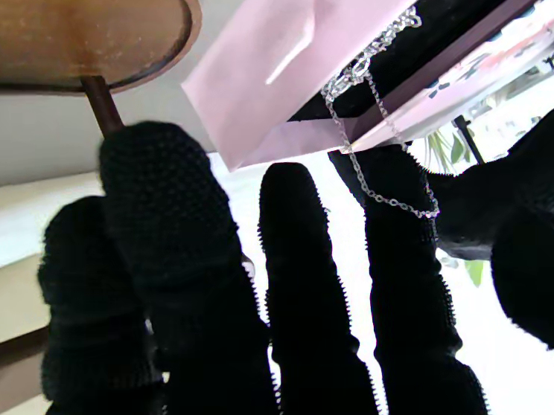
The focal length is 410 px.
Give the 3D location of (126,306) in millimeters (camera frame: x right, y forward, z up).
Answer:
(-27, 75, -18)

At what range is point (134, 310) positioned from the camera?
0.254 feet

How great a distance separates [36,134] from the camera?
1.089ft

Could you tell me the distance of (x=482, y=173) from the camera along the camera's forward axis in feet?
0.568

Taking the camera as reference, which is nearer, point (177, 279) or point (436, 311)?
point (177, 279)

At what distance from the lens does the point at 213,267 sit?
2.58 inches

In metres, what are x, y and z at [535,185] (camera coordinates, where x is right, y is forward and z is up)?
(0.104, 0.157, 0.009)

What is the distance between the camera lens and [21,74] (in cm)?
25.2

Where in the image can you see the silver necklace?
(360, 67)

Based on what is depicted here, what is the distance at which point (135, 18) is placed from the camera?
0.245 m

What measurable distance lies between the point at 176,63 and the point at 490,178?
0.762ft

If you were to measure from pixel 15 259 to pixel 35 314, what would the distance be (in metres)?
0.055

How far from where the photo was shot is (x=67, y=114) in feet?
1.058

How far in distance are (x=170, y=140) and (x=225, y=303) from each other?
2.8 centimetres

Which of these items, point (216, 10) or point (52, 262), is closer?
point (52, 262)

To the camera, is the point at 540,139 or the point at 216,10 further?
the point at 216,10

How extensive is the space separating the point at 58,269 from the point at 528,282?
0.084 m

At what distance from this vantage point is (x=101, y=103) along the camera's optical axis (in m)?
0.283
